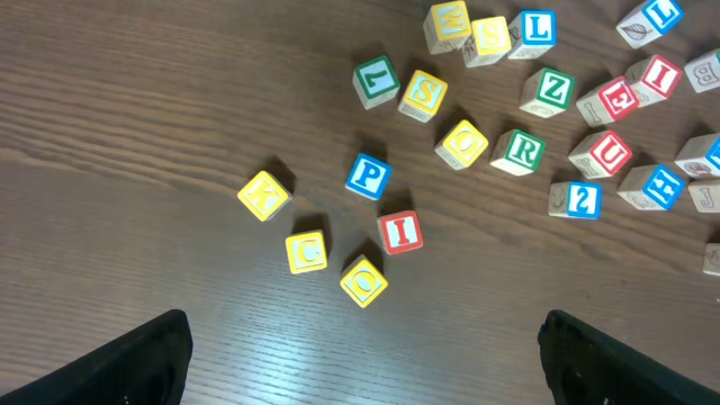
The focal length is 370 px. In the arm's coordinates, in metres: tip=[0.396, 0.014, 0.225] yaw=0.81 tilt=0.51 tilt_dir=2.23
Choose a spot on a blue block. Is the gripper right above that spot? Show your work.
Blue block: pixel (371, 172)
Where the gripper would land: (338, 252)
Offset right in the picture ≈ 0.024 m
Offset up in the picture ≈ 0.067 m
Picture right, in the arm's axes = (cos(yaw), sin(yaw)) = (cos(0.81), sin(0.81)) = (0.689, 0.724)
Picture up, in the arm's axes = (-sin(yaw), cos(yaw)) = (-0.724, 0.689)
Move = offset right × picture right + offset up × picture up = 0.024 × (0.689, 0.724) + 0.067 × (-0.724, 0.689) = (-0.032, 0.064) m
Goal = tip + move = (0.396, 0.014) + (-0.032, 0.064) = (0.364, 0.078) m
Length of the move = √((-0.032)² + 0.064²) = 0.072 m
Lined up (within 0.02 m)? 0.072 ≥ 0.02, so no
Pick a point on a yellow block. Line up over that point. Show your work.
Yellow block: pixel (304, 243)
Where the gripper would land: (338, 252)
Offset right in the picture ≈ -0.029 m
Offset up in the picture ≈ 0.010 m
Picture right, in the arm's axes = (cos(yaw), sin(yaw)) = (cos(0.81), sin(0.81)) = (0.689, 0.724)
Picture up, in the arm's axes = (-sin(yaw), cos(yaw)) = (-0.724, 0.689)
Move = offset right × picture right + offset up × picture up = -0.029 × (0.689, 0.724) + 0.010 × (-0.724, 0.689) = (-0.027, -0.014) m
Goal = tip + move = (0.396, 0.014) + (-0.027, -0.014) = (0.369, 0.000) m
Length of the move = √((-0.027)² + (-0.014)²) = 0.030 m
Already lined up (within 0.02 m)? 0.030 ≥ 0.02, so no
